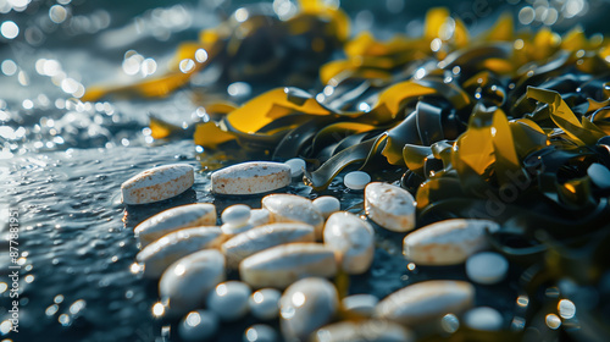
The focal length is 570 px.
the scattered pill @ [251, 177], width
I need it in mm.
Maybe 8mm.
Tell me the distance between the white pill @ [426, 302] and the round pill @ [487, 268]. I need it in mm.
Roughly 18mm.
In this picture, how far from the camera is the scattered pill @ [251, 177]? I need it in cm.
Roughly 14.6cm from the viewpoint.
